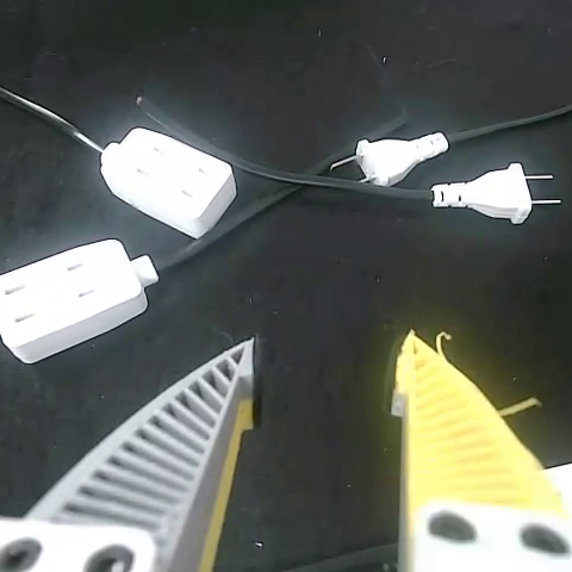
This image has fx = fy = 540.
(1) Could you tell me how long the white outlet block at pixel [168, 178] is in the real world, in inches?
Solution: About 2.2 in, I think.
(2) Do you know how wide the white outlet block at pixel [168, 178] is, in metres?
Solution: 0.032 m, roughly.
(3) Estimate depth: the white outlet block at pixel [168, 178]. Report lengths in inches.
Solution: I'd say 8.5 in.
